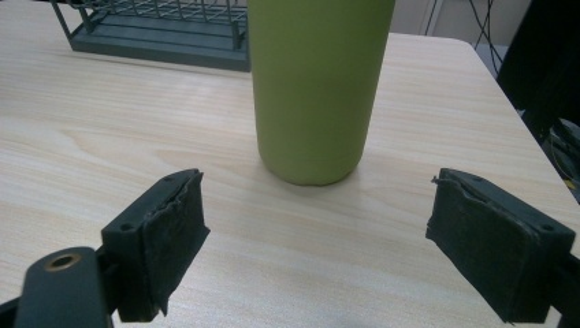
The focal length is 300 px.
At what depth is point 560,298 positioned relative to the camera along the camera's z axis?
0.063 m

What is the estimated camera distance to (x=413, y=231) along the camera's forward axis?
166 mm

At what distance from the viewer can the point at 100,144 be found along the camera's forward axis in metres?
0.217

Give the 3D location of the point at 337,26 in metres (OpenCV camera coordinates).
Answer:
(0.020, -0.059, 0.127)

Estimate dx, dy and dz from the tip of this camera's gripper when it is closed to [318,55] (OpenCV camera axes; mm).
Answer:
(4, -56, 23)

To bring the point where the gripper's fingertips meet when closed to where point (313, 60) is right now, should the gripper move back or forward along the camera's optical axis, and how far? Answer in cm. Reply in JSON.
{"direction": "forward", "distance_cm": 2.4}

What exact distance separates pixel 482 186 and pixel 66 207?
20.4 centimetres

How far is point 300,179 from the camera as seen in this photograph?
18.4 cm

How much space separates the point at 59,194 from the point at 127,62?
0.696 ft

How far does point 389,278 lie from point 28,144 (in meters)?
0.259

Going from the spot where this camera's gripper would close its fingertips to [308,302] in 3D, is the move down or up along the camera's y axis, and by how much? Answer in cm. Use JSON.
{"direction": "down", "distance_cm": 5.6}

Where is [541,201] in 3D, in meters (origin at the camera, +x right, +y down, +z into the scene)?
(0.159, 0.024, 0.187)

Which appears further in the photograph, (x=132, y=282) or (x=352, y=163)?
(x=352, y=163)

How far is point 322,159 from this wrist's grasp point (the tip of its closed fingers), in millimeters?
62

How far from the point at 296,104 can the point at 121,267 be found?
11.1 centimetres

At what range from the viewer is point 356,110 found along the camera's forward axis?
0.525 feet

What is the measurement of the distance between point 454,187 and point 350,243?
0.272ft

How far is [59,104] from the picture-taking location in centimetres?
26.0

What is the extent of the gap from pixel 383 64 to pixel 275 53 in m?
0.246

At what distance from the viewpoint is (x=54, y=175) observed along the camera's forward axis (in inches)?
7.53

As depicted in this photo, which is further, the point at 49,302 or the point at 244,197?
the point at 244,197

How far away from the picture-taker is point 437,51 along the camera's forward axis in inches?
15.14

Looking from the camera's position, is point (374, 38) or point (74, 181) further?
point (74, 181)

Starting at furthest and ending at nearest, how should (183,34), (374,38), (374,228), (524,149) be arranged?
(183,34) > (524,149) > (374,228) > (374,38)

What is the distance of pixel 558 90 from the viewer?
1.077m

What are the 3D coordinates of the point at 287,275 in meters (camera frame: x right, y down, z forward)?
(-0.001, 0.054, 0.144)

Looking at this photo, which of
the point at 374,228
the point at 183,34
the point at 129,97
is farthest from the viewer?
the point at 183,34
